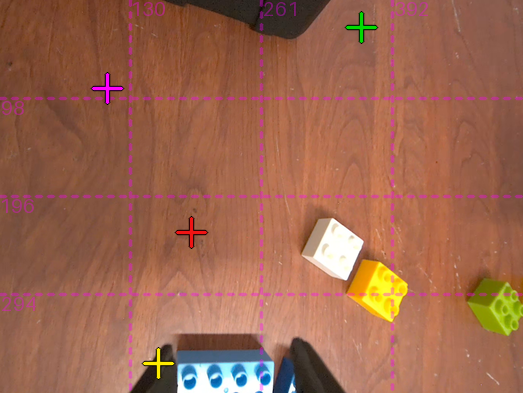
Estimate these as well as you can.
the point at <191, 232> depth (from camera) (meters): 0.177
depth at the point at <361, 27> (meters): 0.240
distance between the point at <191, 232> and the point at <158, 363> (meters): 0.104
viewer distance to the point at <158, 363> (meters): 0.077
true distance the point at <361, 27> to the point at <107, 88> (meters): 0.220
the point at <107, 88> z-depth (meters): 0.166
